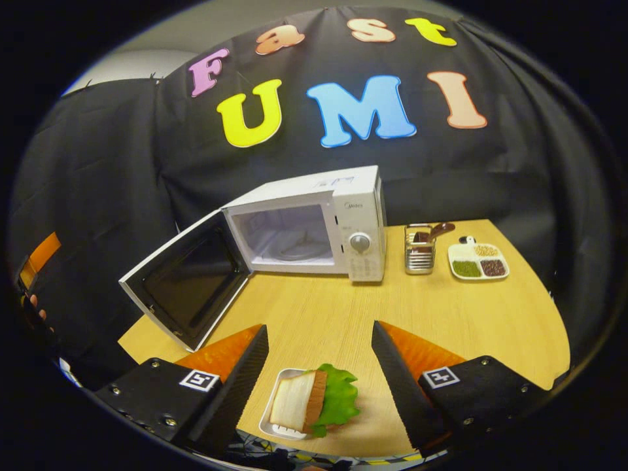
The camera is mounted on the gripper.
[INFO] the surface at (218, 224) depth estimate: 0.498 m
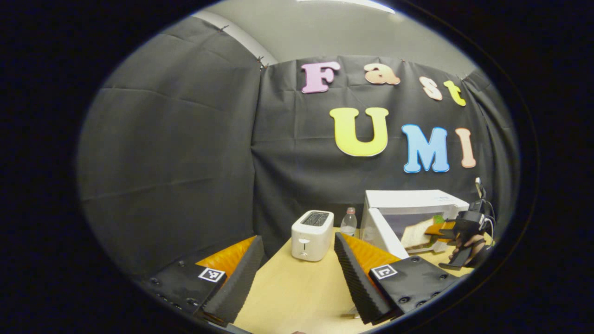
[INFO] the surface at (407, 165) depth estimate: 0.681 m
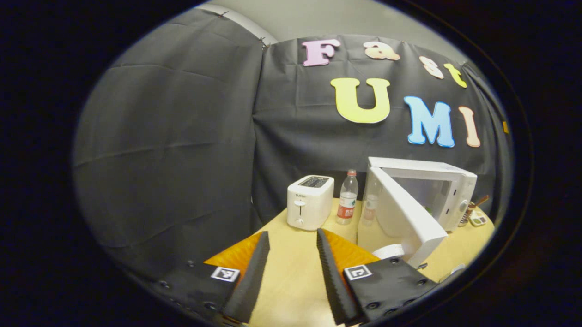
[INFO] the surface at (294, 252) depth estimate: 0.354 m
